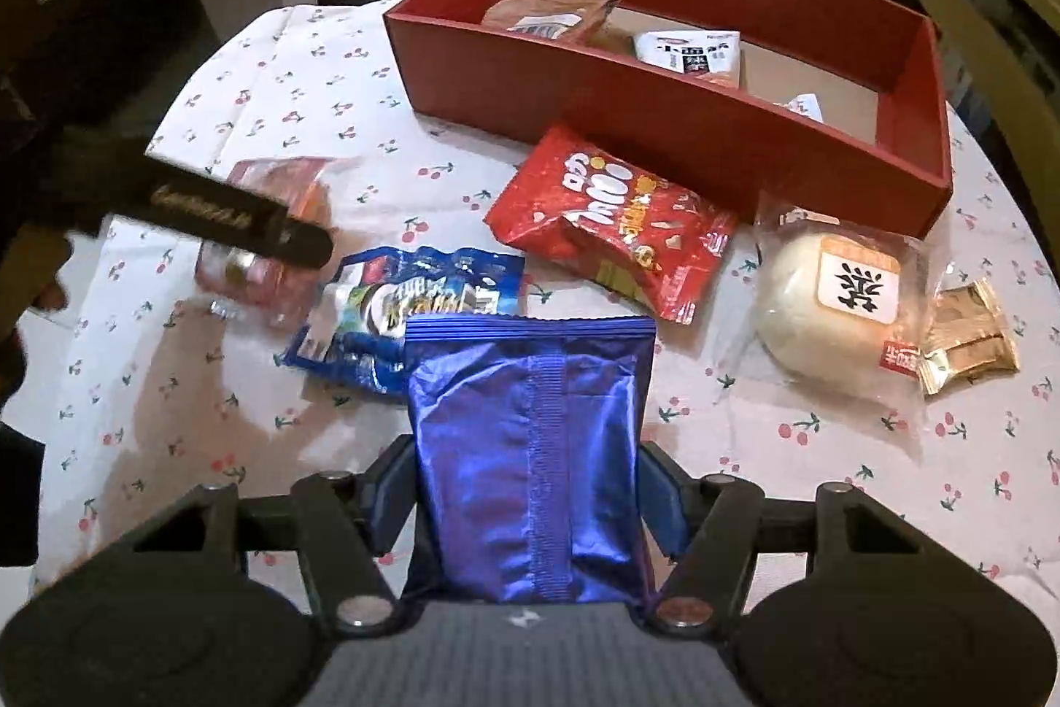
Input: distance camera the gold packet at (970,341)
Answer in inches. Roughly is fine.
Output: 8 in
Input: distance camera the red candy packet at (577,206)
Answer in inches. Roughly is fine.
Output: 10 in
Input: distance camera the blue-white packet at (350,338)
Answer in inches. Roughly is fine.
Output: 8 in
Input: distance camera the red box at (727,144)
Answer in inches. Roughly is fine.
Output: 9 in
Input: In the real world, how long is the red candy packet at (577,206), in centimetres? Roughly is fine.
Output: 10 cm
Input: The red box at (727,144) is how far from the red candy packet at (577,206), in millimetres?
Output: 74 mm
